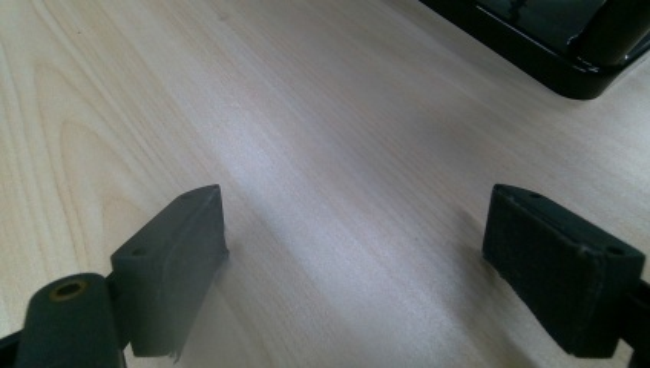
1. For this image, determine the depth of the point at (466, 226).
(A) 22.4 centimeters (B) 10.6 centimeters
(B)
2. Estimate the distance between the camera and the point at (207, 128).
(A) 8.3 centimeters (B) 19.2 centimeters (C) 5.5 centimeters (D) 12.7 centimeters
(D)
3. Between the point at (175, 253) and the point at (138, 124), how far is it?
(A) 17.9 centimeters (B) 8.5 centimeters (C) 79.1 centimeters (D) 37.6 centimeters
(B)
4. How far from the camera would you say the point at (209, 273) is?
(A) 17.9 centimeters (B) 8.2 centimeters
(B)
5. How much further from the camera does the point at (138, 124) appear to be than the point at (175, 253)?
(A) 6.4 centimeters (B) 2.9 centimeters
(A)
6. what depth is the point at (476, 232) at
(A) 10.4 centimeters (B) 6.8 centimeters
(A)
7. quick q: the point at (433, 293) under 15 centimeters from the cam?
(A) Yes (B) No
(A)
